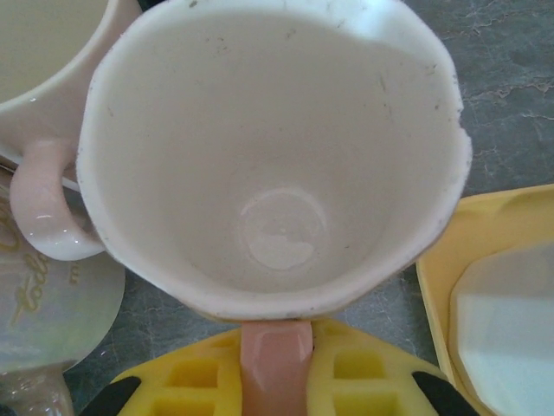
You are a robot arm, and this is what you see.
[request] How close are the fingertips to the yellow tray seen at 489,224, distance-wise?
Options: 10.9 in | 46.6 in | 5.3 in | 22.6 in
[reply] 5.3 in
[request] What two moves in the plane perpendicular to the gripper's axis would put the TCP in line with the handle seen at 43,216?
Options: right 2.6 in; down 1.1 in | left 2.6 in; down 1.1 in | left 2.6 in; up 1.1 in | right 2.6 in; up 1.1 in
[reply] left 2.6 in; up 1.1 in
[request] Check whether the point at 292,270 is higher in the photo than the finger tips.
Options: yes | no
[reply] yes
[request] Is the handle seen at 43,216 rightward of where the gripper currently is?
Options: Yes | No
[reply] No
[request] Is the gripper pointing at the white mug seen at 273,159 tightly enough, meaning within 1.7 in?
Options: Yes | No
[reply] Yes
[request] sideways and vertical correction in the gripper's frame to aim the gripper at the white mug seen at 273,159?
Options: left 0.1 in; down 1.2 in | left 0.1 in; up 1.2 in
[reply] left 0.1 in; up 1.2 in
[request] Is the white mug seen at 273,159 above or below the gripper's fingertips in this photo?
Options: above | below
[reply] above
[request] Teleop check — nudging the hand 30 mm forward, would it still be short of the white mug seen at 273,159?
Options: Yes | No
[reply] Yes
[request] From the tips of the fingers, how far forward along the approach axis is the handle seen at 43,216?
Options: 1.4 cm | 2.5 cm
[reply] 1.4 cm
